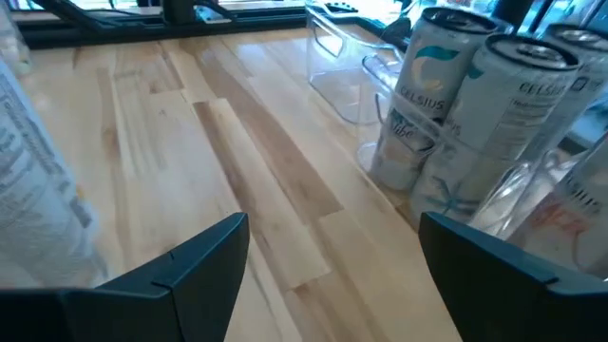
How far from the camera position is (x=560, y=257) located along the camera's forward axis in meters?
0.197

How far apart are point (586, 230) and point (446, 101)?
0.119 m

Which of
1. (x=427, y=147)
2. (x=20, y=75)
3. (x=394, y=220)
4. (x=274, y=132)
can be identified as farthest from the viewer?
(x=20, y=75)

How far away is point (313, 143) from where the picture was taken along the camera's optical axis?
359 mm

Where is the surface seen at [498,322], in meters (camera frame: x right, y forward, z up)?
(0.043, 0.069, -0.034)

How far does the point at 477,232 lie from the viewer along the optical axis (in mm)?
87

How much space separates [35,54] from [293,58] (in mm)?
384

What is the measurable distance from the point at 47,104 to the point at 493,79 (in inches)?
18.20

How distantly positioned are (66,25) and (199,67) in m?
0.231

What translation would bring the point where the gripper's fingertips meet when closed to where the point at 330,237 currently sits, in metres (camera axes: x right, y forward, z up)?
(0.007, 0.157, -0.039)

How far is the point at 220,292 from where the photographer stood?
80 millimetres

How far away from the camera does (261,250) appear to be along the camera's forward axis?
250mm

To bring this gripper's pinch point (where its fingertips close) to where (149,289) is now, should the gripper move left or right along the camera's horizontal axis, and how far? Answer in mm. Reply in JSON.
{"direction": "left", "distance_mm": 40}

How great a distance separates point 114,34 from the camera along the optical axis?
1.625 feet

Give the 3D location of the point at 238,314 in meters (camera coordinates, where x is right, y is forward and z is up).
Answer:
(-0.049, 0.211, -0.099)

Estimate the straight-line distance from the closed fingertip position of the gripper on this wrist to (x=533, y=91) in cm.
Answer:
15.1

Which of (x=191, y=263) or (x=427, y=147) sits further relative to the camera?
(x=427, y=147)

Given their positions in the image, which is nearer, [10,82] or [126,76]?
[10,82]

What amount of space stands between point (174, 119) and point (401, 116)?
0.264 meters

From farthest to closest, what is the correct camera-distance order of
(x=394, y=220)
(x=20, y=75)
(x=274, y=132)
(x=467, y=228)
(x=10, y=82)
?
(x=20, y=75), (x=274, y=132), (x=394, y=220), (x=10, y=82), (x=467, y=228)

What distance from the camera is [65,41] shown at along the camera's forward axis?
0.472 meters

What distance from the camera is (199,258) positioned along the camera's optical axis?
70 millimetres

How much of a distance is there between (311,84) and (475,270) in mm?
422

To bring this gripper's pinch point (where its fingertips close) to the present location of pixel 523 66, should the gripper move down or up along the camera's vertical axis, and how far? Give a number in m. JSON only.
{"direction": "up", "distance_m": 0.078}

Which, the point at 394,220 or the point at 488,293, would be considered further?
the point at 394,220

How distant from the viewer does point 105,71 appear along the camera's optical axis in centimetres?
43.5

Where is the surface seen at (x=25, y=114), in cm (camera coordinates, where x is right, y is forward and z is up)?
(-15.5, 16.6, 3.1)
